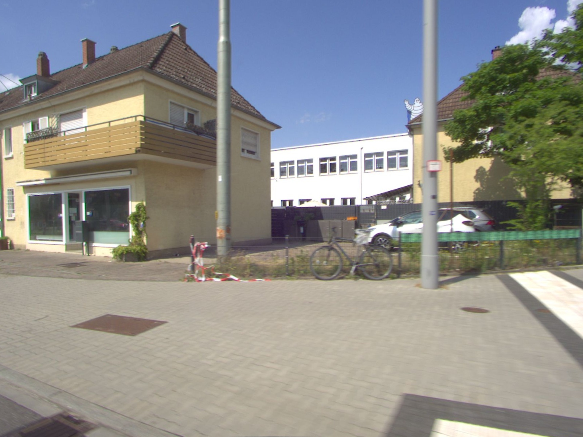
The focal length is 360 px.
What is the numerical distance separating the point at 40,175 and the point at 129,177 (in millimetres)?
6033

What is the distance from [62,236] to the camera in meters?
15.1

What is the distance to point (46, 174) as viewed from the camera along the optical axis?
15318 millimetres

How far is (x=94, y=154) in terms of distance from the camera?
39.5 ft

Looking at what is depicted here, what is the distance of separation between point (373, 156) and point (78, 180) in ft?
118

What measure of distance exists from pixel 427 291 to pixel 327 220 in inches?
565

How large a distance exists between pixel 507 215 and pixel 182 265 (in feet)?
48.6

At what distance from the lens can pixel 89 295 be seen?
22.0 ft

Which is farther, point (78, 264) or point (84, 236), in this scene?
point (84, 236)

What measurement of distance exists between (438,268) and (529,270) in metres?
3.24

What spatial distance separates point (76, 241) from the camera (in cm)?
1501

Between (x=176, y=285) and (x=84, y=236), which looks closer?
(x=176, y=285)

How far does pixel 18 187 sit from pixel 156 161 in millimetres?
8958

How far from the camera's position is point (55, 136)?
13372 mm

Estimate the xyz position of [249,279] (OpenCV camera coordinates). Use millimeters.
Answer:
(-949, 1311, 7951)

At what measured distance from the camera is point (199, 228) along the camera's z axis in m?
14.9

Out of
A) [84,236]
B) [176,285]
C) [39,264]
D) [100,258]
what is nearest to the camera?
[176,285]

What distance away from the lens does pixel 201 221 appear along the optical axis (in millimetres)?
15061

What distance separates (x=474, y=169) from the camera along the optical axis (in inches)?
757

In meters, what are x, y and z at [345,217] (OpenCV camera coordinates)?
(3.14, -0.08, 21.40)

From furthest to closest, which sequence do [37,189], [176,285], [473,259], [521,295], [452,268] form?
1. [37,189]
2. [473,259]
3. [452,268]
4. [176,285]
5. [521,295]

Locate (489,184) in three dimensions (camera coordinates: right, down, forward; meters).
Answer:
(10.06, -1.64, 18.91)

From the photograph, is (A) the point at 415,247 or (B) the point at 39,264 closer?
(A) the point at 415,247
